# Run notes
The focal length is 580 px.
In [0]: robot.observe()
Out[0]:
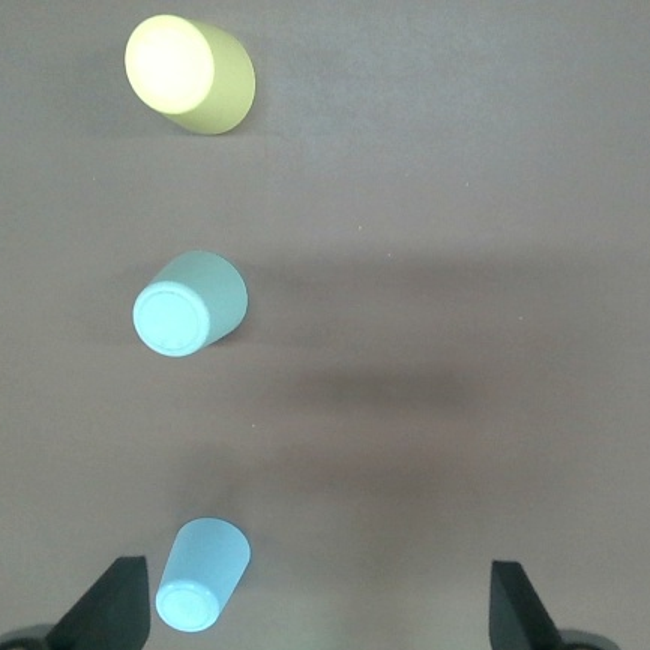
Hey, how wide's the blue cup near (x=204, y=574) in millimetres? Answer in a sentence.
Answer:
It's about 65 mm across.
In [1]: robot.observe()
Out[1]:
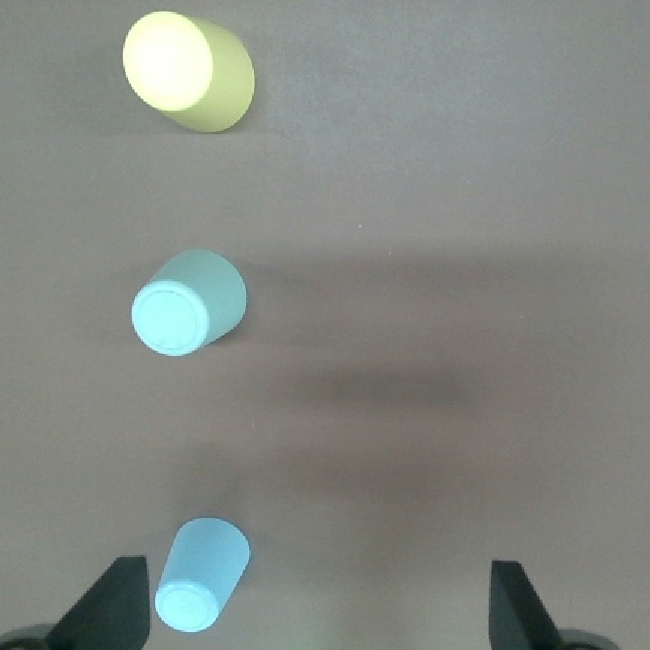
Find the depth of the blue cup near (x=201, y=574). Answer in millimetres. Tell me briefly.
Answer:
Depth: 502 mm.
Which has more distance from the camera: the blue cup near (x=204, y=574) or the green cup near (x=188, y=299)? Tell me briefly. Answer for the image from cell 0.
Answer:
Probably the blue cup.
